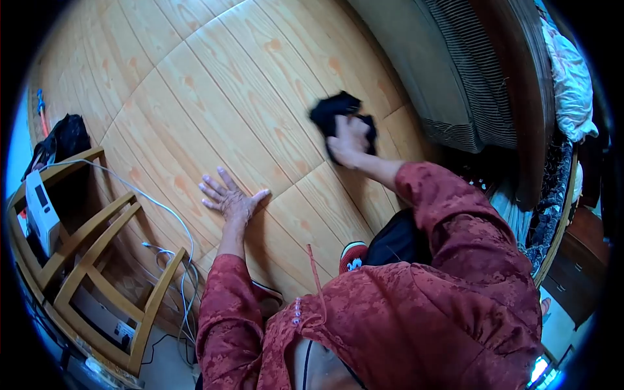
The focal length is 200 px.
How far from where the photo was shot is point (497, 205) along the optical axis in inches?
12.66

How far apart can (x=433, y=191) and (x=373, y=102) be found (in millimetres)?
330

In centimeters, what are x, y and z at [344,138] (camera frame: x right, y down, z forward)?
(6.9, -12.2, 41.9)

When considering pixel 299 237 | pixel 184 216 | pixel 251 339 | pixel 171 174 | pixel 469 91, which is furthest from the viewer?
pixel 299 237

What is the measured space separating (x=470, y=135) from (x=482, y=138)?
0.032 meters

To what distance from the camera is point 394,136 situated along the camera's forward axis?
0.536 meters

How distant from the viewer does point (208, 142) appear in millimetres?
427

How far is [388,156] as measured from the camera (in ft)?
1.786

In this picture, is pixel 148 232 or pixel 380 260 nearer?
pixel 380 260

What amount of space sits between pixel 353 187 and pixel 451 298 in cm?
46.3

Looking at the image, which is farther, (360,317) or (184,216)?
(184,216)

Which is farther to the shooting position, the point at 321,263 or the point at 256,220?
the point at 321,263

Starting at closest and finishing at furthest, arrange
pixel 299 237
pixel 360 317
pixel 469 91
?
1. pixel 360 317
2. pixel 469 91
3. pixel 299 237

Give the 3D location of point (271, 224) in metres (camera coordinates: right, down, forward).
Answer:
(-0.115, 0.083, 0.540)

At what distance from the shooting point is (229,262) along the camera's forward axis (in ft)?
1.081

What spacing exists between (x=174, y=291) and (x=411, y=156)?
938 millimetres

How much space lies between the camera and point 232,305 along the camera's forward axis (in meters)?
0.265

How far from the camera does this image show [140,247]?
1.473 feet

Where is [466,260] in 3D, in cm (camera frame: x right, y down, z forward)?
(16.7, 7.2, 16.1)

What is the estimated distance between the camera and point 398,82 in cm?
47.6

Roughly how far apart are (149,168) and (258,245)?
38.7 cm

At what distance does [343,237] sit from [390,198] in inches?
7.51

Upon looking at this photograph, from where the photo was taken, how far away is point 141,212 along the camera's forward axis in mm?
426
